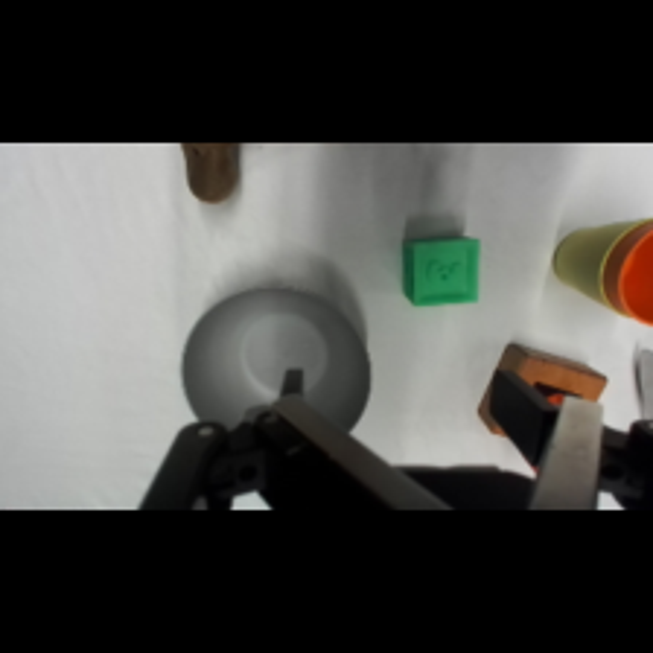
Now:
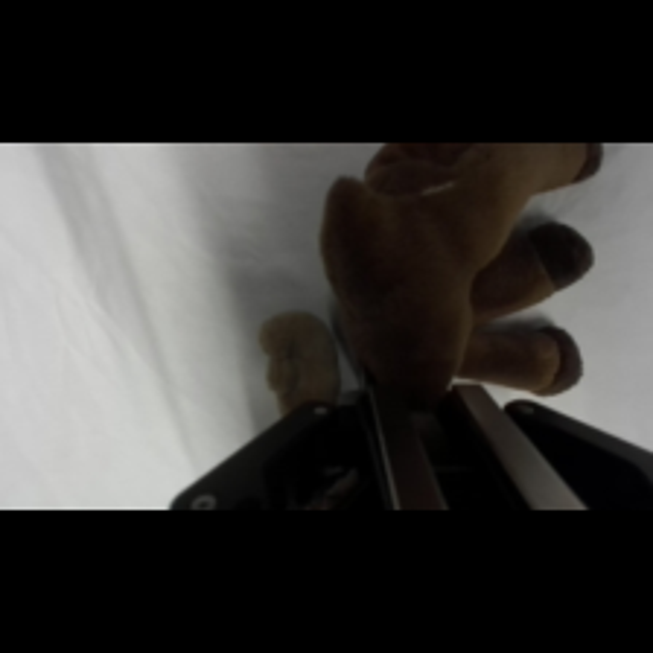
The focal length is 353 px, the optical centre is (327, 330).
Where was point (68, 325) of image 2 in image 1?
out of view
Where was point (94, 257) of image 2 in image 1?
out of view
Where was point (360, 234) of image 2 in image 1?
out of view
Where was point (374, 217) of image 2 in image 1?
out of view
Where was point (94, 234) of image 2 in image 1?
out of view
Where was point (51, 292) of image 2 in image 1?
out of view
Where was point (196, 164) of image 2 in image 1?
out of view
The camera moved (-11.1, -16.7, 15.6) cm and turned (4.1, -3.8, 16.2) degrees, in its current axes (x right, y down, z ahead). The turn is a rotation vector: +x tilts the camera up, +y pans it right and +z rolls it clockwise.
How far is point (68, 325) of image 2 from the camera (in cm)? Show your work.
Same point in image 1: out of view, so can't triangulate
Depth ≈ 17.4 cm
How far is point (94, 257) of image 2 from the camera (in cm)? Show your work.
Same point in image 1: out of view, so can't triangulate
Depth ≈ 16.7 cm
